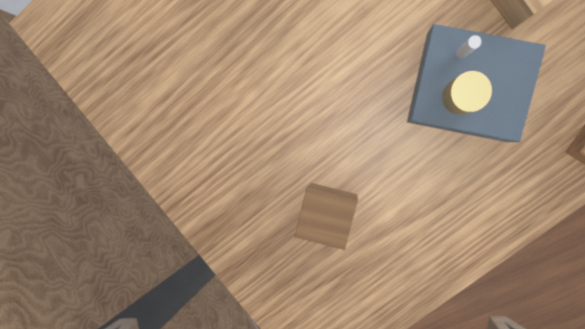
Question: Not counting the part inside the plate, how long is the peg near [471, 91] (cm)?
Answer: 2.5

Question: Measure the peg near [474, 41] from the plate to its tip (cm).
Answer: 2.8

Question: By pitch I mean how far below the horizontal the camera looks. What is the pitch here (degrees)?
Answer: 82

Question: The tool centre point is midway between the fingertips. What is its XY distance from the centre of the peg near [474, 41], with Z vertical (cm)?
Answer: 12.5

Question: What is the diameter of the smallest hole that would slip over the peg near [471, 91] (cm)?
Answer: 2.2

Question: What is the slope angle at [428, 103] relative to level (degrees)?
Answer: 0

